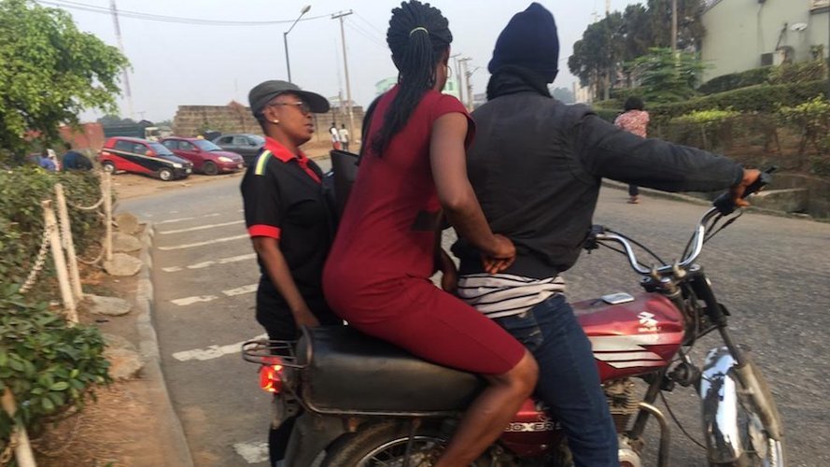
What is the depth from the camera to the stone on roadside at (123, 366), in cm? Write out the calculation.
Opposite edges: (107, 360), (142, 360)
Physical size parallel to the image plane ~ 24.4 cm
Size in pixels = 142 - 107 = 35 px
Focal length ~ 650 px
Distance = focal length * physical size / size in pixels = 650 * 24.4 / 35 = 453.1 cm
